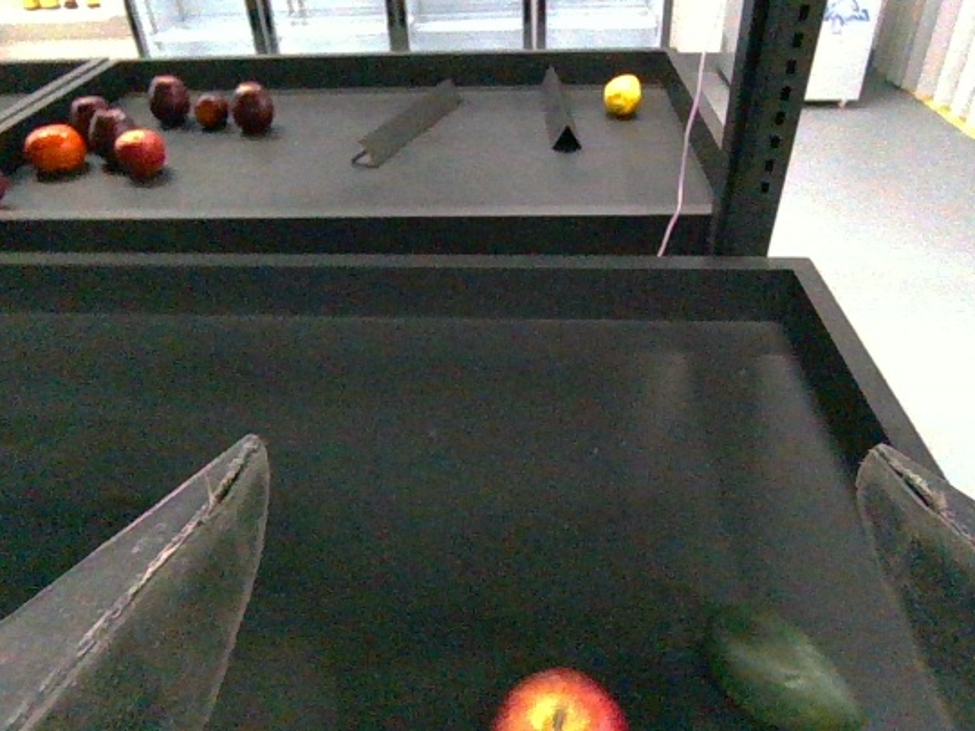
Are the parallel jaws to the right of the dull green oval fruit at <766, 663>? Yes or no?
No.
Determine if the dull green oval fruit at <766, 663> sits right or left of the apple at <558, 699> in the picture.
Right.
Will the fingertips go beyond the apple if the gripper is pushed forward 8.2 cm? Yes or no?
No.
